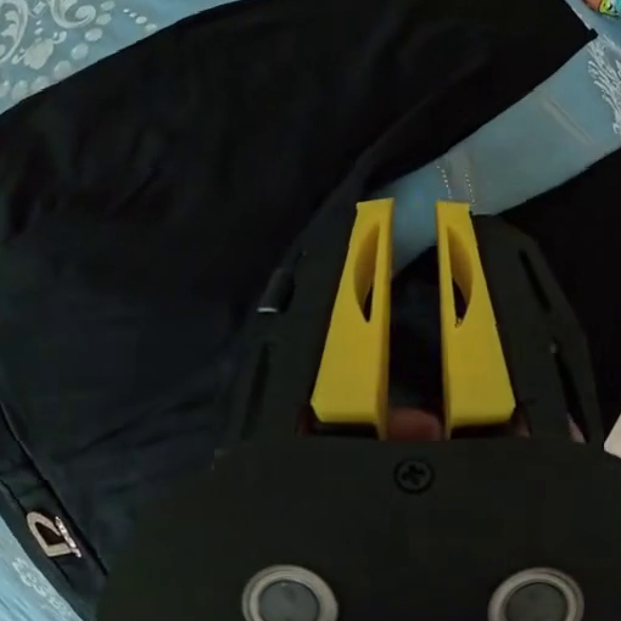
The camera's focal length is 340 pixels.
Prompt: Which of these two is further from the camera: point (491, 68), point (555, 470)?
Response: point (491, 68)

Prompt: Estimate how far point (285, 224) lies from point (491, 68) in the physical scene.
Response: 0.270 m

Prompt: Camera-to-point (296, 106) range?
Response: 0.224 m

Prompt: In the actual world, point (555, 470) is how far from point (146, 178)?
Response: 0.245 m

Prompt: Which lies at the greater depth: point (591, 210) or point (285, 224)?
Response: point (591, 210)

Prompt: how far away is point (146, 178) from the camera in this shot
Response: 0.207 m

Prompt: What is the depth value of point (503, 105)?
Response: 0.251 m

